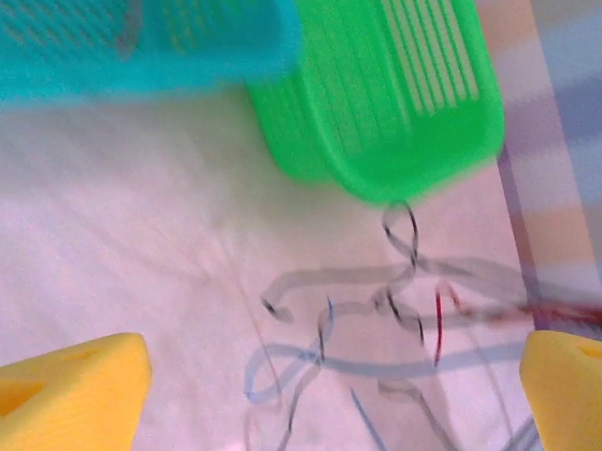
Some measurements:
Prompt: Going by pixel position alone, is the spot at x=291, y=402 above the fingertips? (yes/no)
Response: No.

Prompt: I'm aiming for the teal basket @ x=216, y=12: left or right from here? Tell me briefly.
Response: Left, I think.

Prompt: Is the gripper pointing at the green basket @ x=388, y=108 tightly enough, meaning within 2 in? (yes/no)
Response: No.

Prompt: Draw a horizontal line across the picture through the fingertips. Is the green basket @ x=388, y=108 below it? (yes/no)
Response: No.

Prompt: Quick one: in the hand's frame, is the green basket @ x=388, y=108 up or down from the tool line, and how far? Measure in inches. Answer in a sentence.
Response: Shift 1.7 in down.

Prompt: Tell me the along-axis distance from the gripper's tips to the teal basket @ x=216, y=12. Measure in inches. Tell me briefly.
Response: Something like 8.1 in.

